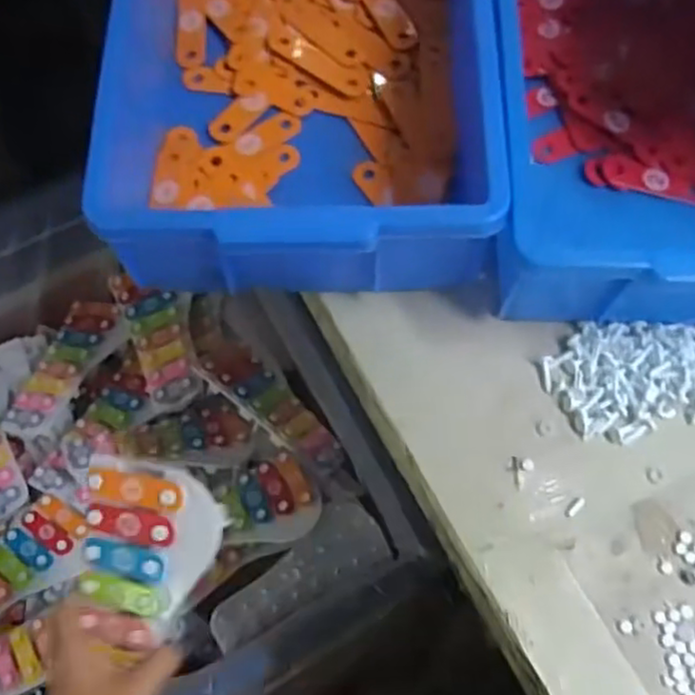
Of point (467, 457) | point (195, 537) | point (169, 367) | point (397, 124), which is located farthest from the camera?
point (169, 367)

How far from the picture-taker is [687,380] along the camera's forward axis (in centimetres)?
45.0

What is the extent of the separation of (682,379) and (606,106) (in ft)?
0.739

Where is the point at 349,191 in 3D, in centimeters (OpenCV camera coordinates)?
(0.2, -11.0, 51.5)

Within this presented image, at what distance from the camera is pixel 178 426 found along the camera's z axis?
2.934 ft

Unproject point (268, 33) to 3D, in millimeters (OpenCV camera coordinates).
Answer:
(-62, -242, 574)

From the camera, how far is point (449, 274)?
0.457 meters

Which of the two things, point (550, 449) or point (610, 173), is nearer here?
point (550, 449)

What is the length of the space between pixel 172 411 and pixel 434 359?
0.531 metres

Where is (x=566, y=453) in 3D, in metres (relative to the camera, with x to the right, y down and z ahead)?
(0.142, 0.071, 0.434)

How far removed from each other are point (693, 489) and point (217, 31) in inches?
19.49

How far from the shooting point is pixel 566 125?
545 millimetres

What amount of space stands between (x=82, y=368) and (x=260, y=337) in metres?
0.252

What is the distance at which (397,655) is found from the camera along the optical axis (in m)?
0.639

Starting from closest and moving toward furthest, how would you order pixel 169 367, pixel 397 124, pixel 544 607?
pixel 544 607
pixel 397 124
pixel 169 367

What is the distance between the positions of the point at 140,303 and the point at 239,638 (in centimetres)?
48.8

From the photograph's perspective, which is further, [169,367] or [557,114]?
[169,367]

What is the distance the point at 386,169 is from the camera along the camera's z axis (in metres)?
0.520

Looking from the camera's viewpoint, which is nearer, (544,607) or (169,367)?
(544,607)

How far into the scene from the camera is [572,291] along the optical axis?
437mm

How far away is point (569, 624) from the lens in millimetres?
390

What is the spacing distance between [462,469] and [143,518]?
242 millimetres

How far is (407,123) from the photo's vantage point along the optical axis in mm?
530
